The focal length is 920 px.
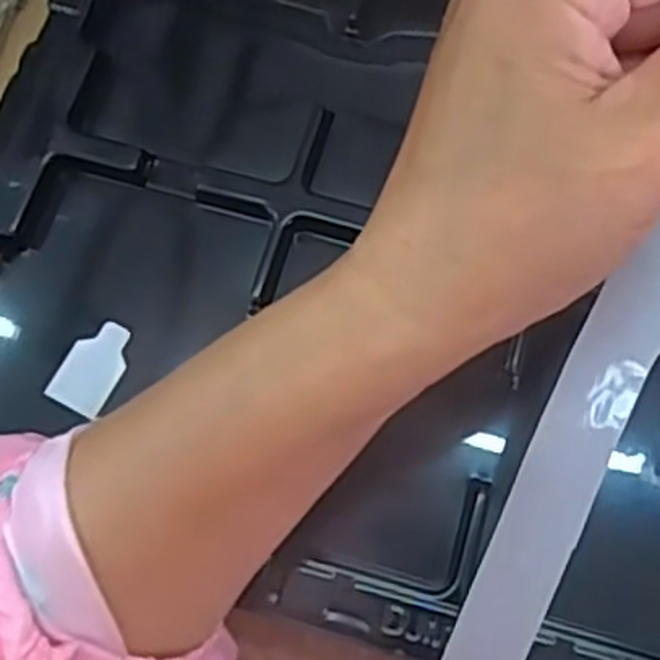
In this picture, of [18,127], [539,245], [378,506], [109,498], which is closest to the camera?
[539,245]

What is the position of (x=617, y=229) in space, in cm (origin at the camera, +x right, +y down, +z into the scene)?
(5.7, -2.0, 17.6)

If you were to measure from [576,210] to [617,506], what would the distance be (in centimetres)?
13.3

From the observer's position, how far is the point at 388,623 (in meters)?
0.27

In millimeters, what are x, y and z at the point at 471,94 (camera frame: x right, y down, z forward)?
(28, -46, 173)

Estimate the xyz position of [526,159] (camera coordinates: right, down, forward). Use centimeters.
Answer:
(3.8, -3.2, 17.0)

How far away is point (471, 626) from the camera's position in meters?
0.26

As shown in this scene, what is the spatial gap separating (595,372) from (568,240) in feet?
0.17

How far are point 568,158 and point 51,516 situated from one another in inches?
5.44

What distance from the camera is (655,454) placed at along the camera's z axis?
278 millimetres

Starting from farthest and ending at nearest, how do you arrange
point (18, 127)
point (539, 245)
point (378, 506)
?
point (378, 506), point (18, 127), point (539, 245)

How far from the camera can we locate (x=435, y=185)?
180mm

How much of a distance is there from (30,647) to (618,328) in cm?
14.6

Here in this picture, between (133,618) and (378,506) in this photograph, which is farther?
(378,506)

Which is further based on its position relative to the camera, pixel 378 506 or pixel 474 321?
pixel 378 506

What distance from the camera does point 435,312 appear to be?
0.595 feet

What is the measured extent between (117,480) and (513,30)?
131 mm

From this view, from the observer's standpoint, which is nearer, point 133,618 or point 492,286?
point 492,286

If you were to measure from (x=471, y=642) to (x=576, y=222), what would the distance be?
0.438 feet

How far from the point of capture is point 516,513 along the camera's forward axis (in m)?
0.24

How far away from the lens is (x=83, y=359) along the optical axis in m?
0.30

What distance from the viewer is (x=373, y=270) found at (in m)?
0.19

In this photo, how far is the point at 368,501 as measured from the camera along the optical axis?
39.8 centimetres
